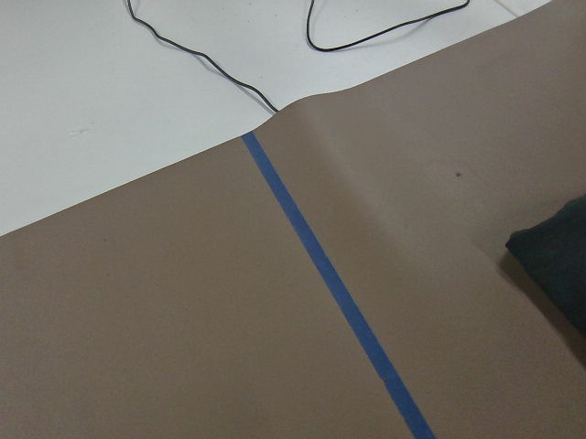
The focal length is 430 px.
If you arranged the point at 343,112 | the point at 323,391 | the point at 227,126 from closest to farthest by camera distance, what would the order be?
1. the point at 323,391
2. the point at 343,112
3. the point at 227,126

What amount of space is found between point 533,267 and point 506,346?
5.5 cm

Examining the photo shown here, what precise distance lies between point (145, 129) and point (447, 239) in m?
0.374

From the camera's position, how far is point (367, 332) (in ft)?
0.859

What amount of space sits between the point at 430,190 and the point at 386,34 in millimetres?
336

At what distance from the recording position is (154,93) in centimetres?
53.4

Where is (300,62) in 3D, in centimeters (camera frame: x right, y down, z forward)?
(0.9, -20.3, 54.2)

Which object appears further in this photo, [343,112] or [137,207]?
[343,112]

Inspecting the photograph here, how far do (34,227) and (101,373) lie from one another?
0.131m

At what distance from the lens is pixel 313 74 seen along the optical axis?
530mm

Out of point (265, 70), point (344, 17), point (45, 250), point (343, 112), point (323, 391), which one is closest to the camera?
point (323, 391)

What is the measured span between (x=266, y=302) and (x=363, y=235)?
0.265ft

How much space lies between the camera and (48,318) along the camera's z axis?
284mm

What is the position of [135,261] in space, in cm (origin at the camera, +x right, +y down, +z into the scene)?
(-11.1, 2.8, 30.0)

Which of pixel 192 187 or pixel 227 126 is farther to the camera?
pixel 227 126

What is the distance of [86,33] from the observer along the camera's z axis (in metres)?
0.608

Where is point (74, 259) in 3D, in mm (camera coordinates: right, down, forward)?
(-157, 27, 305)

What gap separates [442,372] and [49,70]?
0.601m

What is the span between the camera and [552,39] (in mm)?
374

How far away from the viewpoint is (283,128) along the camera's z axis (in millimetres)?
347

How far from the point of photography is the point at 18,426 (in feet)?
0.826

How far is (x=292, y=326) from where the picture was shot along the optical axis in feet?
0.879

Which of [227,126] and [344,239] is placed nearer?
[344,239]
